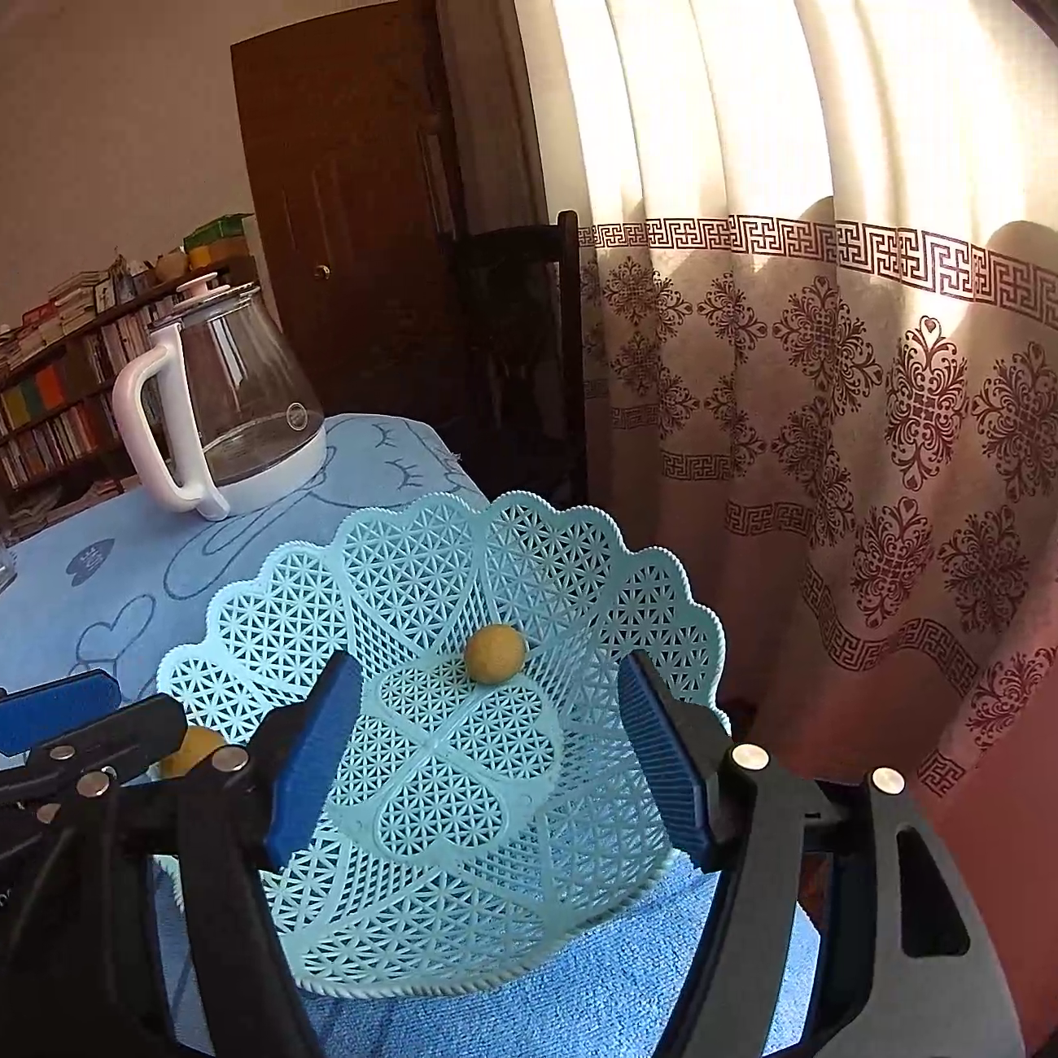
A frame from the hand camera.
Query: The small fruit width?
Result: Roughly 0.027 m
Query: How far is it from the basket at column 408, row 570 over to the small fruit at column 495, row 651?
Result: Roughly 0.069 m
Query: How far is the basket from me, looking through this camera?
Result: Roughly 0.251 m
